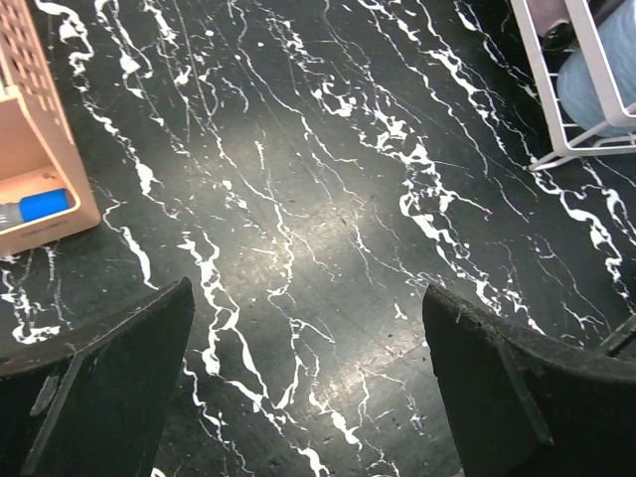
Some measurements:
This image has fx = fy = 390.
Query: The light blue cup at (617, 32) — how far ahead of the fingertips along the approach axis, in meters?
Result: 0.222 meters.
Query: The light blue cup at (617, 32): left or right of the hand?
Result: Right.
